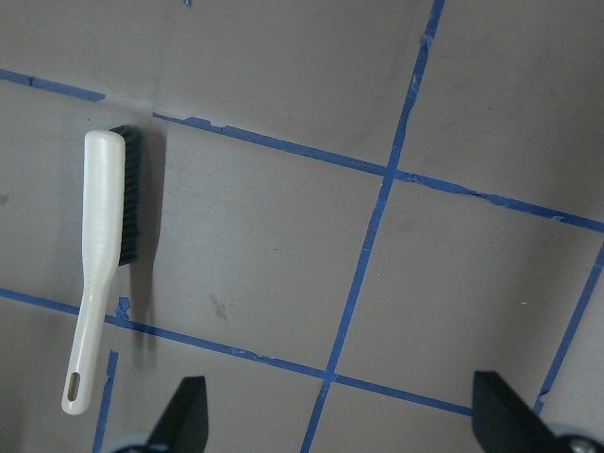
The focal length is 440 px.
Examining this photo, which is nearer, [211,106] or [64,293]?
[211,106]

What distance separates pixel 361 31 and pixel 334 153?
0.120m

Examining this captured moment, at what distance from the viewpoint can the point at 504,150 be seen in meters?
0.446

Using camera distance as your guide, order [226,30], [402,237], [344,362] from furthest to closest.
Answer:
1. [344,362]
2. [402,237]
3. [226,30]

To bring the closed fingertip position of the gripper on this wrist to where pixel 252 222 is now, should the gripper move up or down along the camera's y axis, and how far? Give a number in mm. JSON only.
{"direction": "up", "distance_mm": 64}

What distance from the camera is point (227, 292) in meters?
0.490

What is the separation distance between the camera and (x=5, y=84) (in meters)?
0.450

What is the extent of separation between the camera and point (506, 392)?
0.424 feet

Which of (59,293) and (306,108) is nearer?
(306,108)

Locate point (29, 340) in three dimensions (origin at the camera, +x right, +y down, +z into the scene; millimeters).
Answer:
(-320, 132, 511)

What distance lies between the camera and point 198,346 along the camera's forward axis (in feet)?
1.659

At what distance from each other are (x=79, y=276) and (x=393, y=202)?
0.357 metres

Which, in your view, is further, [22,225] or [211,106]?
[22,225]

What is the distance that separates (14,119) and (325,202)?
33.7 cm

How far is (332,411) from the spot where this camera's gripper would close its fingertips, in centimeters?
39.0

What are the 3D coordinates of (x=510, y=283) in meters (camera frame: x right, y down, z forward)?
(0.224, 0.061, 0.475)

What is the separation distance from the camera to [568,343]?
487 mm

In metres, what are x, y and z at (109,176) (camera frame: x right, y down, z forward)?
(-0.182, -0.048, 0.412)

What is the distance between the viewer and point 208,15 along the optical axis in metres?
0.430

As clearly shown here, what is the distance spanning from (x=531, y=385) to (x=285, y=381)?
0.282m

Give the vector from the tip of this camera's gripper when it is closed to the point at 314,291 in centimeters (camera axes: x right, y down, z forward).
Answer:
(0.1, 1.2, 32.6)

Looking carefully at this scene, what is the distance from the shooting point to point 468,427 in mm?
513

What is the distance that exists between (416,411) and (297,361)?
15.1 cm

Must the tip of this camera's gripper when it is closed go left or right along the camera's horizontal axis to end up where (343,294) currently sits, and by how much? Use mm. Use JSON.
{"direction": "right", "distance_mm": 32}

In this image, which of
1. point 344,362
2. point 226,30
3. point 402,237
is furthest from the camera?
point 344,362

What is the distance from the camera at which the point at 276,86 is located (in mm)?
442

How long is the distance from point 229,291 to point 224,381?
0.112m
